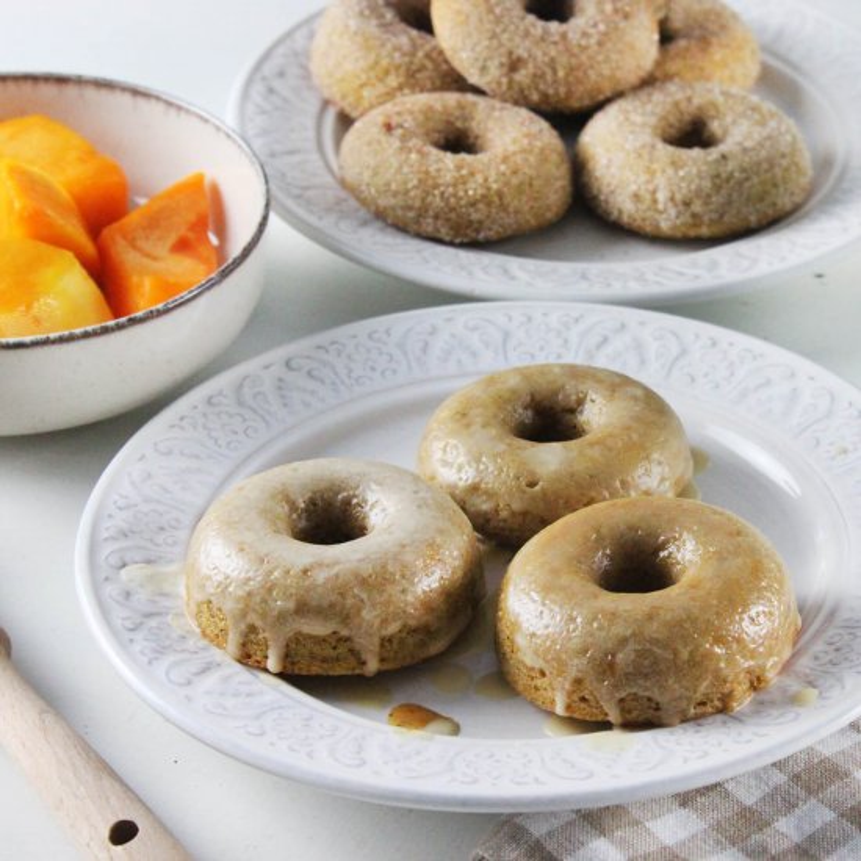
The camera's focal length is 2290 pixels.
**Question:** What's the minimum gripper opening that fits around the orange fruit cube seen at (158, 248)?
**Answer:** approximately 3.1 centimetres

**Question:** How far does the baked doughnut seen at (332, 569) lie from the point of view of this shot?
**Answer:** approximately 57.0 centimetres

**Question:** From end to end, how long is the orange fruit cube seen at (158, 248)?
**Answer:** approximately 4.9 centimetres

**Question:** Now find how far the orange fruit cube seen at (158, 248) is from the baked doughnut seen at (332, 569).
**Answer:** approximately 18.6 centimetres

**Question:** In the real world, how wide is the baked doughnut seen at (332, 569)?
**Answer:** approximately 7.4 centimetres

**Question:** What's the range from the camera to the orange fruit cube seen at (158, 248)?
**Answer:** approximately 71.9 centimetres

